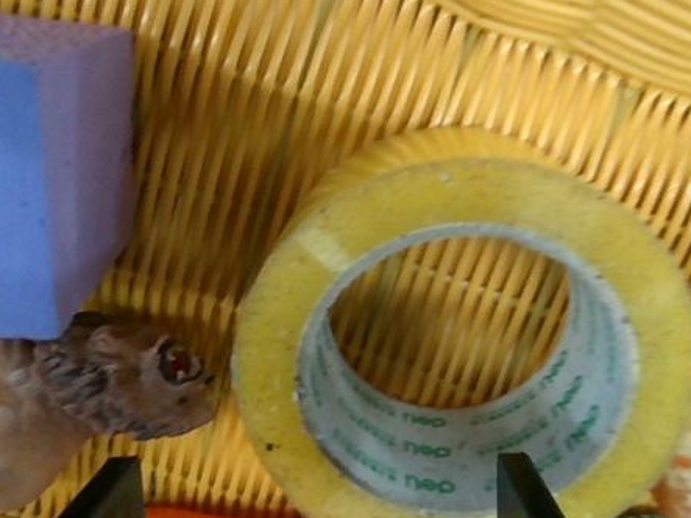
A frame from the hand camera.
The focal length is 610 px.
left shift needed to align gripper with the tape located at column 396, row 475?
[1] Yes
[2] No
[2] No
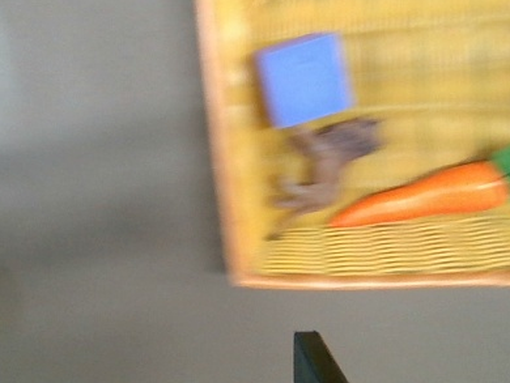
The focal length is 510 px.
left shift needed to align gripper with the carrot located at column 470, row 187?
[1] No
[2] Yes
[1] No
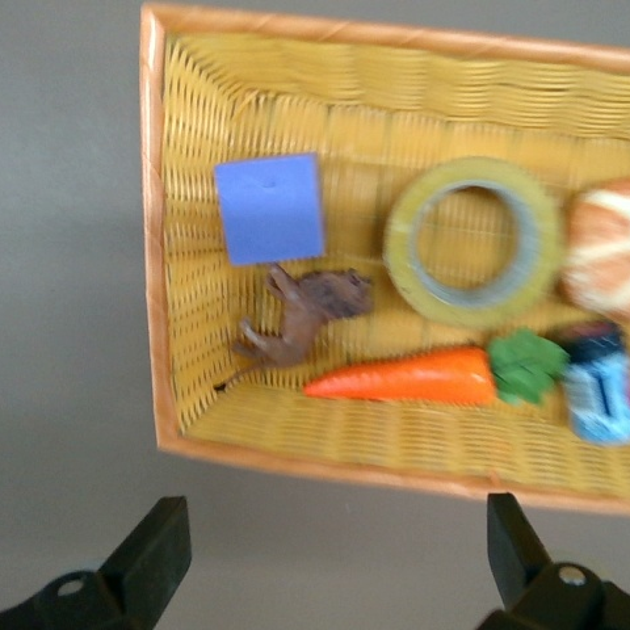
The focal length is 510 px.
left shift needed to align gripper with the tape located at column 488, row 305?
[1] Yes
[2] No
[2] No
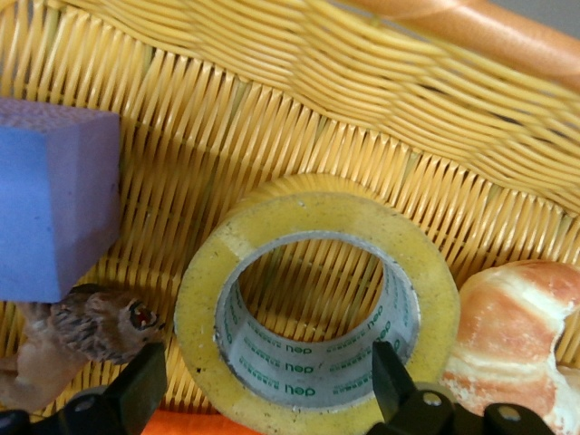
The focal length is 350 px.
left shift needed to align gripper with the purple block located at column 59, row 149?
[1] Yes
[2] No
[1] Yes
